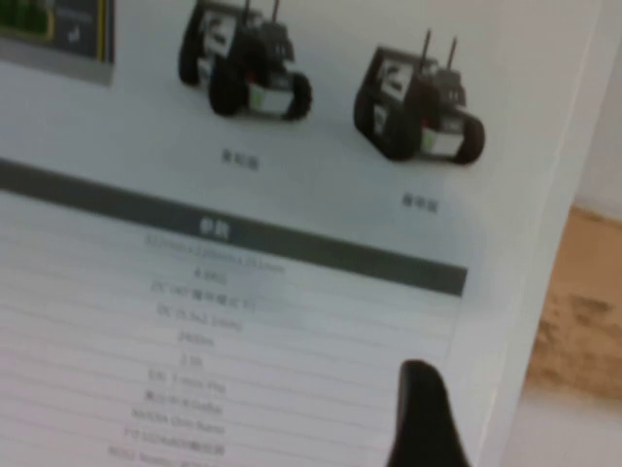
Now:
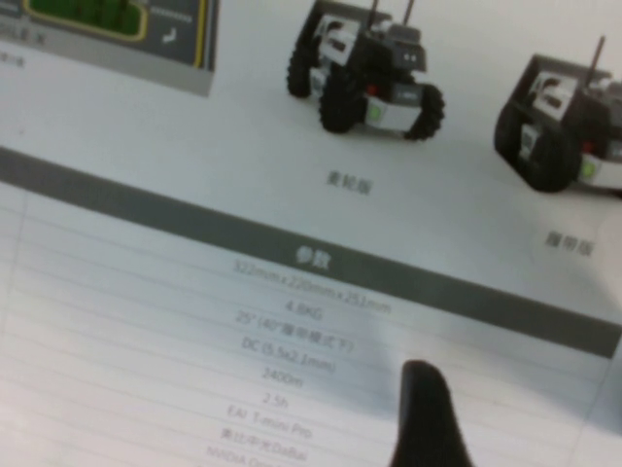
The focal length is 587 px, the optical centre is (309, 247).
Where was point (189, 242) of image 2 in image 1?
[104, 222]
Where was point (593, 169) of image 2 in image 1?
[431, 140]
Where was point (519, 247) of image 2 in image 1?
[382, 210]
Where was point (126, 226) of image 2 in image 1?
[48, 211]
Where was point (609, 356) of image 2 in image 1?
[459, 294]
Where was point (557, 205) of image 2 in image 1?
[409, 174]
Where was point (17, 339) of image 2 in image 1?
out of view
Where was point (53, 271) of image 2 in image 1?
out of view
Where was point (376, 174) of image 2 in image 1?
[262, 155]
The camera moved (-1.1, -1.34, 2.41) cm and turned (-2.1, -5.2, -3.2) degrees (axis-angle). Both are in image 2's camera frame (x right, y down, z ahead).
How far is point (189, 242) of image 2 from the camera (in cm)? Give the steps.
In image 1: (104, 222)
Lens distortion: small
With the camera's turn undone = (104, 222) rotated by (2.1, 5.2, 3.2) degrees = (164, 192)
Shift in y = 192 - 242 = -50 px
Pixels from centre = 192 - 247 = -55 px
Depth = (focal length · move down - pixels from centre · move ahead) / shift = (587 · (-1.34) - (-55) · 2.41) / (-50) = (-786.58 - (-132.55)) / (-50) = -654.03 / (-50) = 13.1 cm
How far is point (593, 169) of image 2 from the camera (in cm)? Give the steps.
In image 1: (431, 140)
Lens distortion: small
With the camera's turn undone = (431, 140) rotated by (2.1, 5.2, 3.2) degrees = (496, 123)
Shift in x = 496 - 593 = -97 px
Pixels from centre = 496 - 309 = 187 px
Depth = (focal length · move right - pixels from centre · move ahead) / shift = (587 · (-1.1) - 187 · 2.41) / (-97) = (-645.7 - 450.67) / (-97) = -1096.37 / (-97) = 11.3 cm
